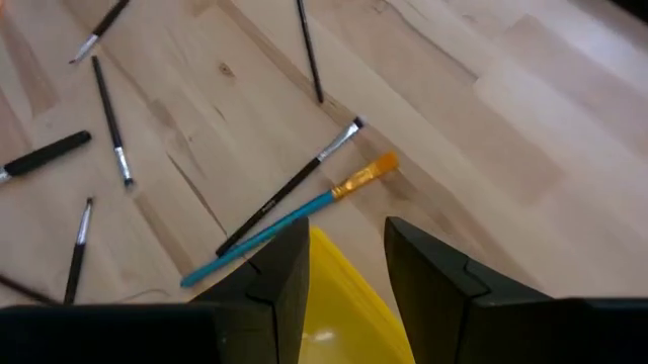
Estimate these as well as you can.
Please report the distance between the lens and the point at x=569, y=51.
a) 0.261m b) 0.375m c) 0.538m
a)
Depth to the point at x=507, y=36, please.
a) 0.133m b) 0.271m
b)
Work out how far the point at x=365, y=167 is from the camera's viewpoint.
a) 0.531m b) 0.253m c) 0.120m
b)
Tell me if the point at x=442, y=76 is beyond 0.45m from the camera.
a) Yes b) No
b)
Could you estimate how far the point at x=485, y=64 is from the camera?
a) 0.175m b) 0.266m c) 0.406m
b)
